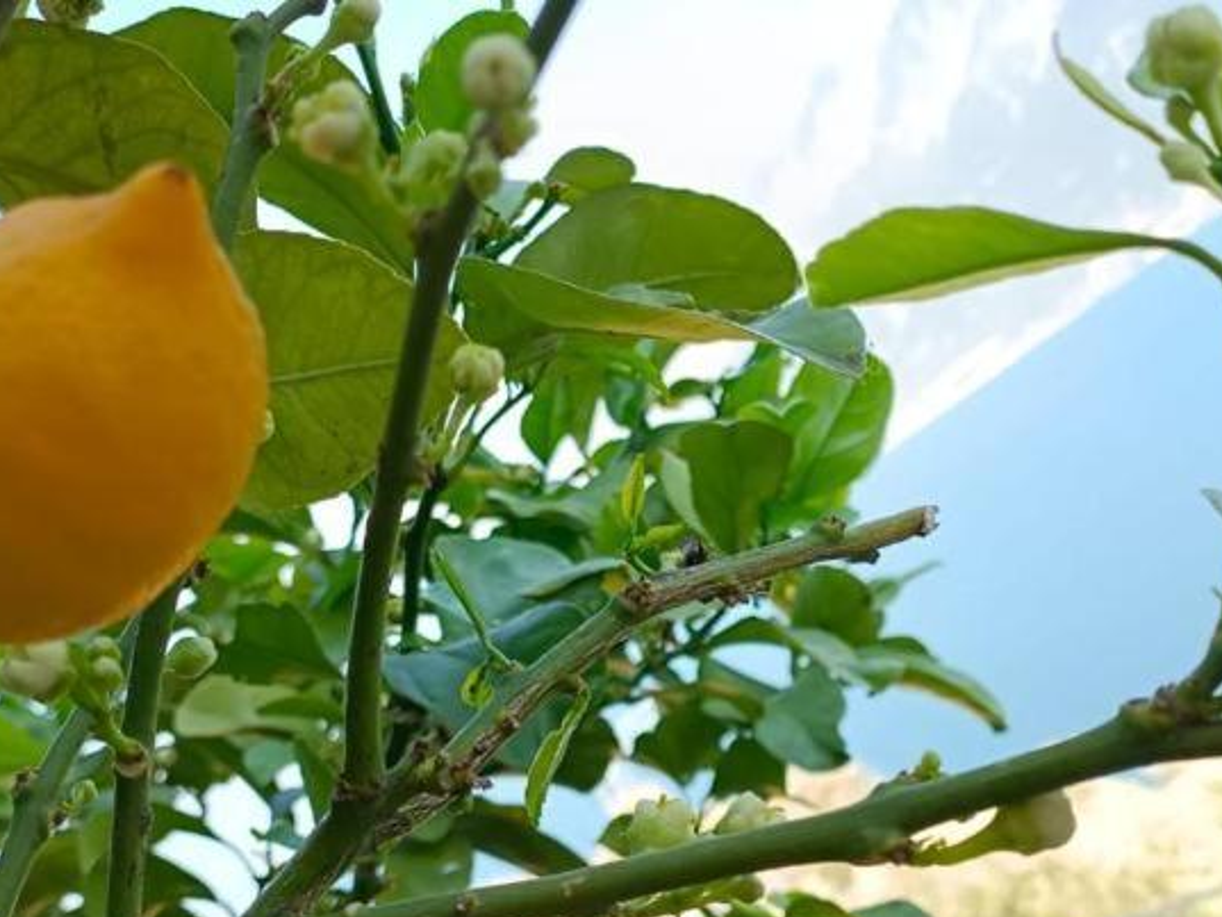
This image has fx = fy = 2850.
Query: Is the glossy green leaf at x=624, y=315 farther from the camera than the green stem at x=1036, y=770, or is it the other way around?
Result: It's the glossy green leaf.
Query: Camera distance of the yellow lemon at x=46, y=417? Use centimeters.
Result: About 40 centimeters.
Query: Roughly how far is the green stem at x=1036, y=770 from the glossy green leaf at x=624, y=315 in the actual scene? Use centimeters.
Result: approx 16 centimeters
